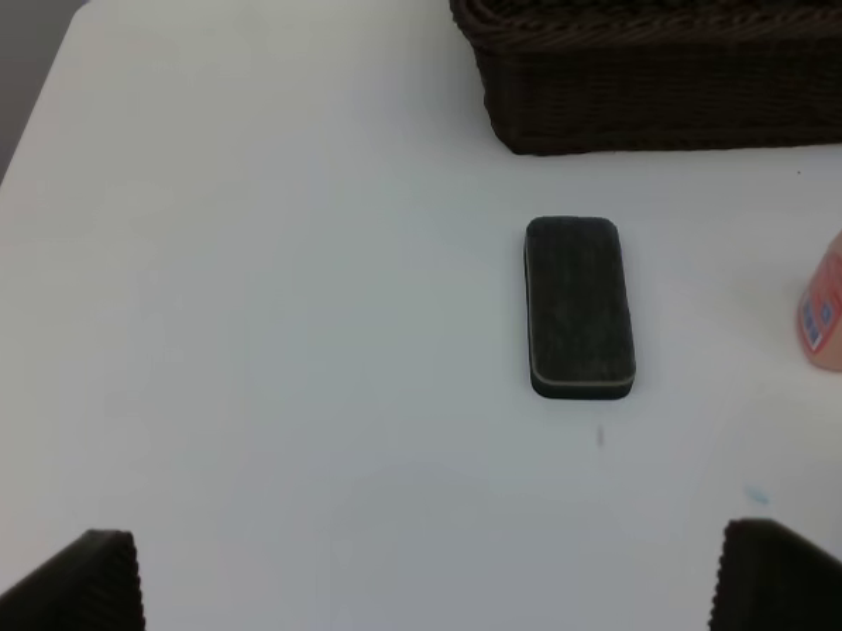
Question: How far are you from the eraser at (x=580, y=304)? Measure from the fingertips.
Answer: Roughly 0.331 metres

